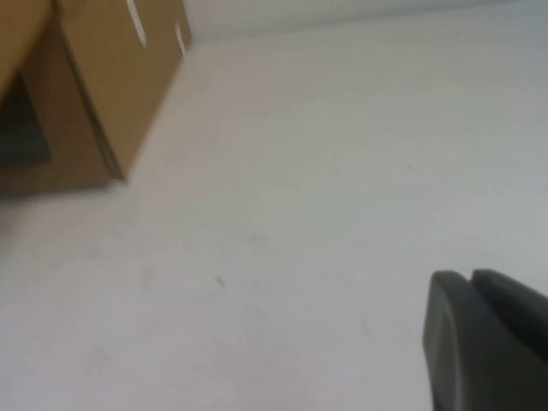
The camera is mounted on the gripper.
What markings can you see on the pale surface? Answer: The pale surface has a few faint, darker smudges and spots scattered on it.
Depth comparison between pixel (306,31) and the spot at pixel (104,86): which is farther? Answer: pixel (306,31)
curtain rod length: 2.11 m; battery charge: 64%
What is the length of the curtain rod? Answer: The curtain rod is 2.11 m long.
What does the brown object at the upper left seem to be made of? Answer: It seems to be made of cardboard or wood.
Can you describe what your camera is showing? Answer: I see a mostly empty, pale, smudged surface with part of a brown, boxy object at the upper left and a dark, rounded shape at the lower right edge.
